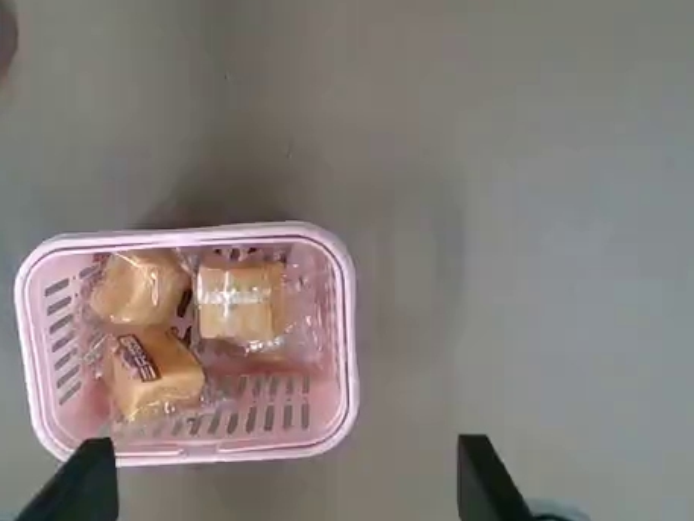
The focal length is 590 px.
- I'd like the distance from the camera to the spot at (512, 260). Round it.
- Looks like 63cm.
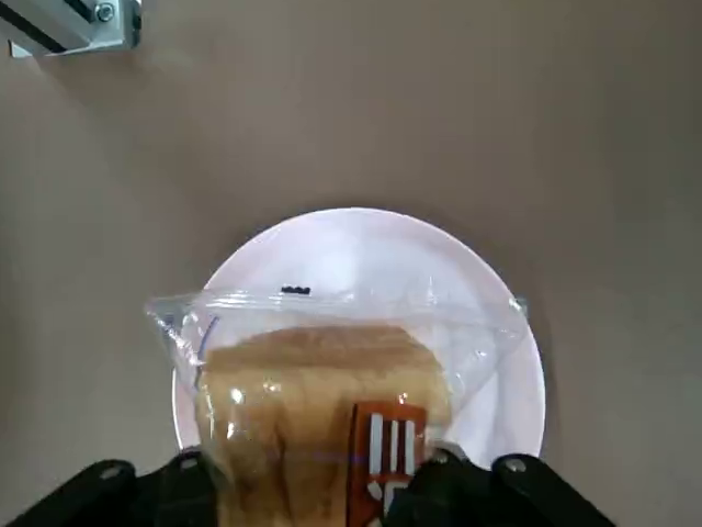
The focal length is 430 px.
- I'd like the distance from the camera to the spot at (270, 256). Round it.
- Looks like 22cm.
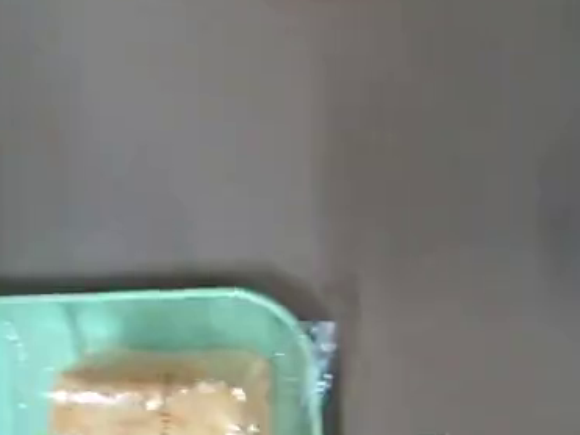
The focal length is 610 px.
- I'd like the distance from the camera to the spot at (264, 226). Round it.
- Looks like 24cm.
